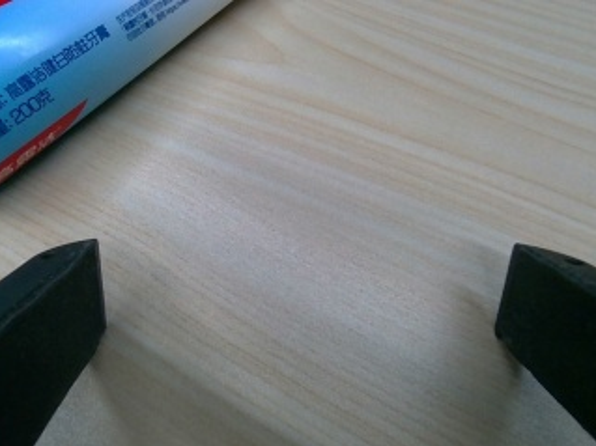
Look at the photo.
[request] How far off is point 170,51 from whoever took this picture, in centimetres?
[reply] Approximately 13.6 centimetres
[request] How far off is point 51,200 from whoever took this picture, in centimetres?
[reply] Approximately 10.6 centimetres
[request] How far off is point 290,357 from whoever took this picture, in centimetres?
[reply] Approximately 9.4 centimetres
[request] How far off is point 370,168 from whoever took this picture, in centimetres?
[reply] Approximately 12.0 centimetres
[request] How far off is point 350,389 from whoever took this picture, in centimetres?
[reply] Approximately 9.2 centimetres
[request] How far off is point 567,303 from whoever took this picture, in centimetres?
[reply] Approximately 7.1 centimetres
